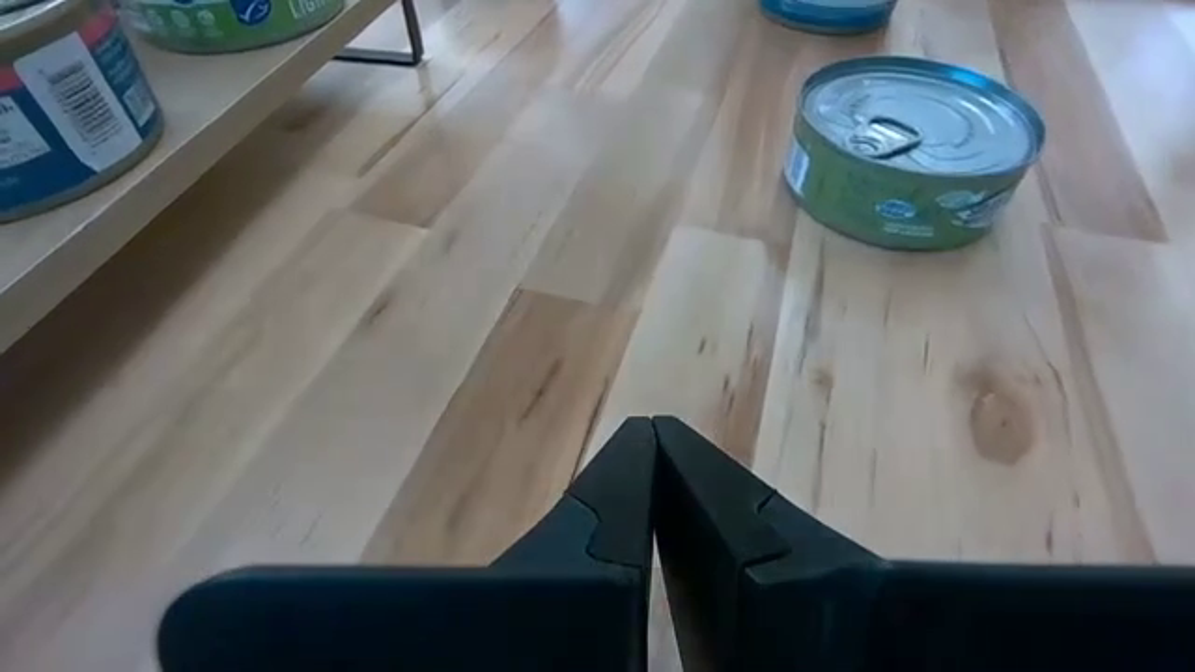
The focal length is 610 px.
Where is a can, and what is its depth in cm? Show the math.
Pixel: (919, 137)
Edge pixels: (794, 125), (1018, 181)
Size in pixels = sqrt((1018 - 794)^2 + (181 - 125)^2) = 231 px
Actual size: about 7.5 cm
Depth = focal length * actual size / size in pixels = 610 * 7.5 / 231 = 19.8 cm
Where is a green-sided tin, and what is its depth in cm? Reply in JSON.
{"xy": [200, 27], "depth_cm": 22.0}
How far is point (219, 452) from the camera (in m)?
0.166
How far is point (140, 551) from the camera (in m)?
0.148
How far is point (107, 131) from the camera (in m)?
0.175
